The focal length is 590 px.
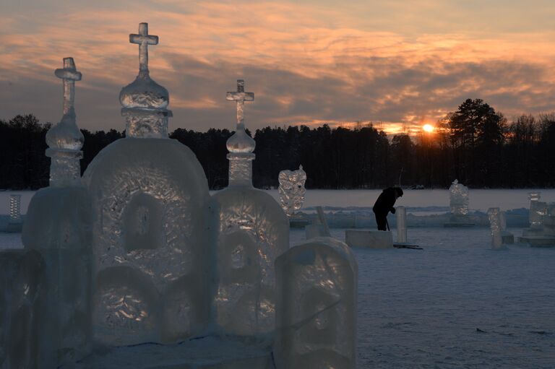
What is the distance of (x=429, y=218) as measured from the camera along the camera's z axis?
68.0 ft

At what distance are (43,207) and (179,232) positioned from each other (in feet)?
2.31

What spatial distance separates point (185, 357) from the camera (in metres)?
3.05

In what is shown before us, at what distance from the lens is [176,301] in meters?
3.22

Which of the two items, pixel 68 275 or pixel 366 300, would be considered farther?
pixel 366 300

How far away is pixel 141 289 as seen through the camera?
10.4ft

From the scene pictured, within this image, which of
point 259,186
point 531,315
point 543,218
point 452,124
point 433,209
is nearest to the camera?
point 531,315

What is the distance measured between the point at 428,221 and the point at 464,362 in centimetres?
1616

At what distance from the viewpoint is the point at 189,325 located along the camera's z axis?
3.29 m

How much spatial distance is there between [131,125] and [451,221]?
61.1 feet

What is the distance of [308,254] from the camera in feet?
9.84

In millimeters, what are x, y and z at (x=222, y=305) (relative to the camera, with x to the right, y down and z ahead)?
(-319, 710, 3443)

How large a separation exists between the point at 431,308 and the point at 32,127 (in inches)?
2435

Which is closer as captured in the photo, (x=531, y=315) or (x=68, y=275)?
(x=68, y=275)

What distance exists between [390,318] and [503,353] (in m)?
1.55

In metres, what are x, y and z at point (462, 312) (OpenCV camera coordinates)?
(2.17, 1.49, 6.88)

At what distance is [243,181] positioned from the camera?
3576 mm

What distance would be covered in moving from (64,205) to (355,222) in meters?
17.5

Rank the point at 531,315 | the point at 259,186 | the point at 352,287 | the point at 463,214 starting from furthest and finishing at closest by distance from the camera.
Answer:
1. the point at 259,186
2. the point at 463,214
3. the point at 531,315
4. the point at 352,287

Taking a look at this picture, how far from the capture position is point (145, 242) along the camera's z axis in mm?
3152

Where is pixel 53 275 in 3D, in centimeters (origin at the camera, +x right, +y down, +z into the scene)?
(-112, 46, 295)

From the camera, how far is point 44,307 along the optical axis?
113 inches

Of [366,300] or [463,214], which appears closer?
[366,300]
